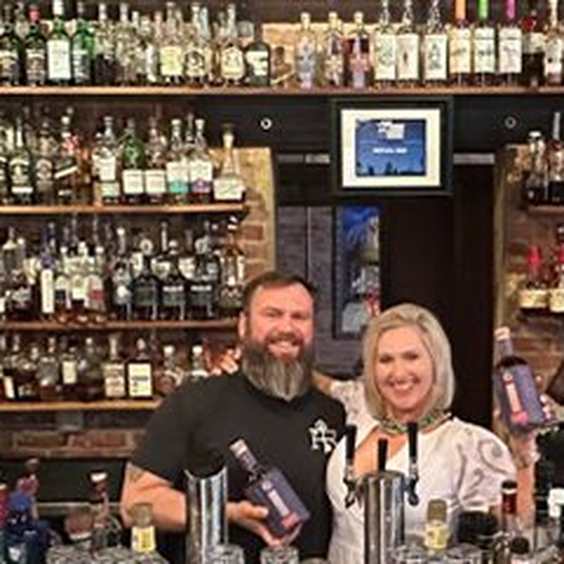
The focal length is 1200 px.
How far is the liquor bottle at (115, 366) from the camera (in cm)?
424.6
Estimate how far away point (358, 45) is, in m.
4.184
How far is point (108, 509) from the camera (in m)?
1.876
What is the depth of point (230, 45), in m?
4.148
